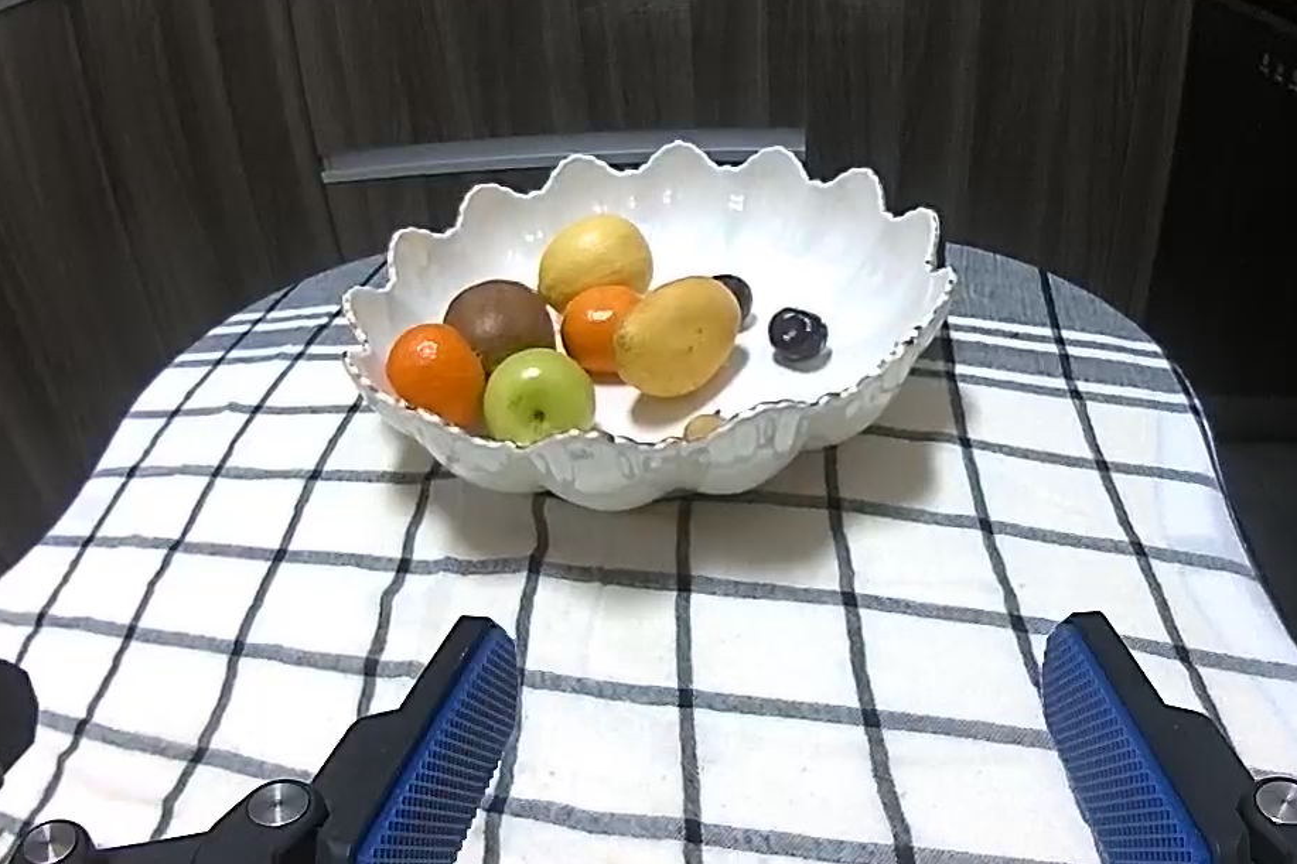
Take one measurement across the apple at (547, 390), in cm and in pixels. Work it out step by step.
Actual span ≈ 4.6 cm
Endpoints: (484, 409), (590, 378)
Span in the image = √((590 − 484)² + (409 − 378)²) = 110 px
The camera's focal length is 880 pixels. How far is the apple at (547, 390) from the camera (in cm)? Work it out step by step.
Depth = focal length × actual span ÷ span in the image = 880 × 4.6 ÷ 110 = 36.8 cm
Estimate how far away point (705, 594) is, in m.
0.32
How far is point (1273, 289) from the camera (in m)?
0.65
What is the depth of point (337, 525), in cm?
34.5
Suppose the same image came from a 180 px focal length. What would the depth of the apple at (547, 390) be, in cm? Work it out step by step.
Depth = focal length × actual span ÷ span in the image = 180 × 4.6 ÷ 110 = 7.5 cm
